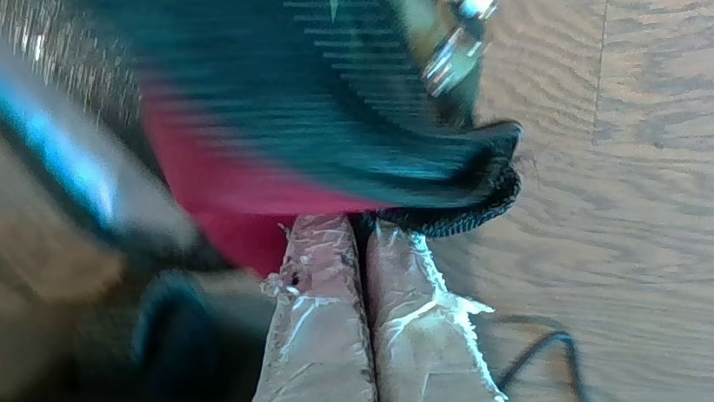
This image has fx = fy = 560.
The 3D distance between pixel (140, 204) and pixel (15, 360) comes to 44.5 cm.
Along the camera's viewing axis, pixel (15, 360) is 59.9 cm out.
The distance from the camera to pixel (140, 204) is 30.0 cm.
The segment joining pixel (591, 164) and pixel (583, 386) has a length of 24.1 cm.
